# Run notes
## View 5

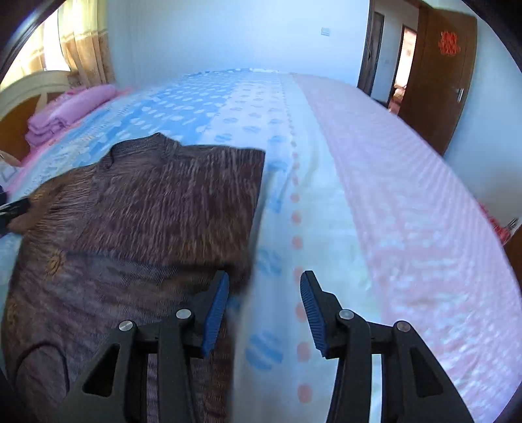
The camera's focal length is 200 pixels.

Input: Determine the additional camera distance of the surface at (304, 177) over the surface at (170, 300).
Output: ~10.8 cm.
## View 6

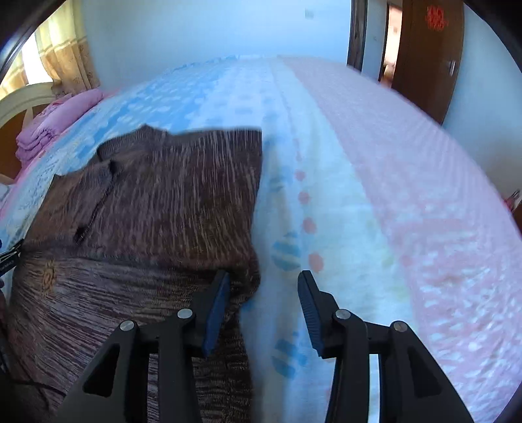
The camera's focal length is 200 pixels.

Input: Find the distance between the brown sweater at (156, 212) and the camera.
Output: ~16.3 cm.
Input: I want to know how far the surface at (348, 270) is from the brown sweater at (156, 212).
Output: ~16.7 cm.
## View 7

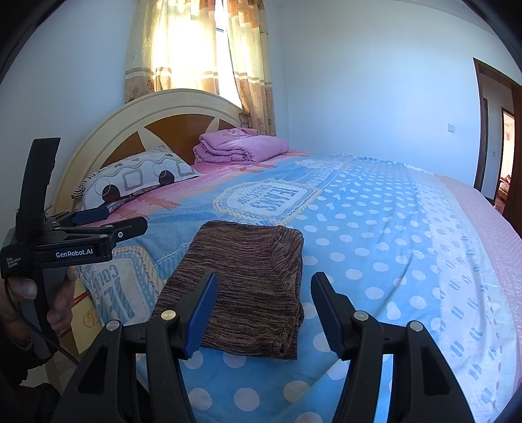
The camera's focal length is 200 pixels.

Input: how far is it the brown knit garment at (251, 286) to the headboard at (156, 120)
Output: ~115.0 cm.
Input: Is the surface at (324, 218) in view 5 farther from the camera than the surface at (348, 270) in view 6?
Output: Yes.
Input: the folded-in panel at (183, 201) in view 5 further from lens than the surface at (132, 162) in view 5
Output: No.
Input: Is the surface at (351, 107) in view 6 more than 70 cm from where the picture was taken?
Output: No.
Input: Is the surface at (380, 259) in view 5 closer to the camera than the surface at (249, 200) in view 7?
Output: Yes.
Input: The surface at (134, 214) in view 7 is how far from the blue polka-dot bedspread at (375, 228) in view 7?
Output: ~69.9 cm.
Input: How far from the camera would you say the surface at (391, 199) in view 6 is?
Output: ~17.1 cm.
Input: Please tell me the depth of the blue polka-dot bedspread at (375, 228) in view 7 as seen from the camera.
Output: ~43.1 cm.
